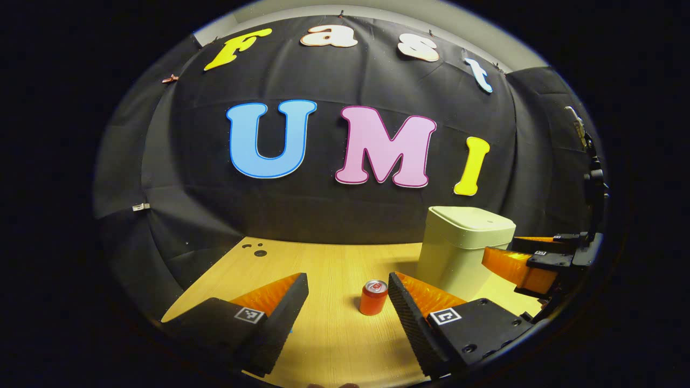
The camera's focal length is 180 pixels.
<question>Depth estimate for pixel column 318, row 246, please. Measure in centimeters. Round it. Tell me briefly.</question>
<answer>70 cm from the camera.</answer>
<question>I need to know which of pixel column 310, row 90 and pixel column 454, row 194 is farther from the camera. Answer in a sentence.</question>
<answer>Pixel column 454, row 194 is further.</answer>
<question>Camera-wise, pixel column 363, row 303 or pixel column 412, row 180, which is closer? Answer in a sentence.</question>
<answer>Pixel column 363, row 303 is closest.</answer>
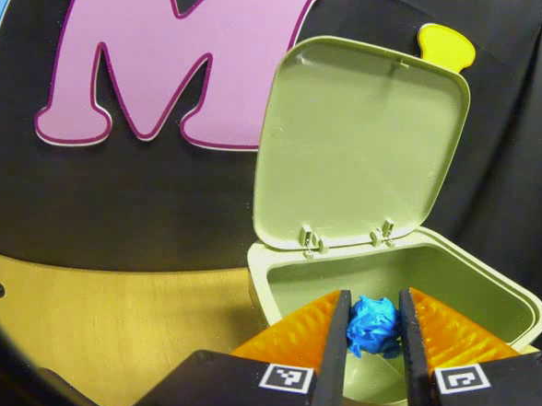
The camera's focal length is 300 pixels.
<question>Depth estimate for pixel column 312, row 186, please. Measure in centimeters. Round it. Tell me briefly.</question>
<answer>23 cm from the camera.</answer>
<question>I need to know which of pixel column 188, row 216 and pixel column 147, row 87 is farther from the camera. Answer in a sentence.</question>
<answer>Pixel column 188, row 216 is further.</answer>
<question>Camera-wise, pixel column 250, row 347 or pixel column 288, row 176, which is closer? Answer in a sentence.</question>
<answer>Pixel column 250, row 347 is closest.</answer>
